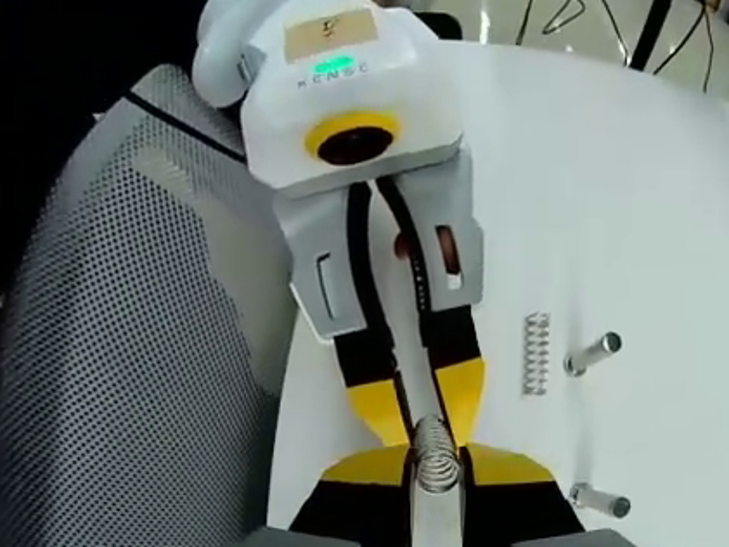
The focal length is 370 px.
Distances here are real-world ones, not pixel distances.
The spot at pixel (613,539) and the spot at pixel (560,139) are 33.4 cm apart.
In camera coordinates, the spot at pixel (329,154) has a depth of 10.1 cm.
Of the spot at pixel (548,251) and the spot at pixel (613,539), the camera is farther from the spot at pixel (548,251).
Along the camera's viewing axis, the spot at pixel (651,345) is 19.6 cm out.
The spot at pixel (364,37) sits 8.0 cm from the camera.
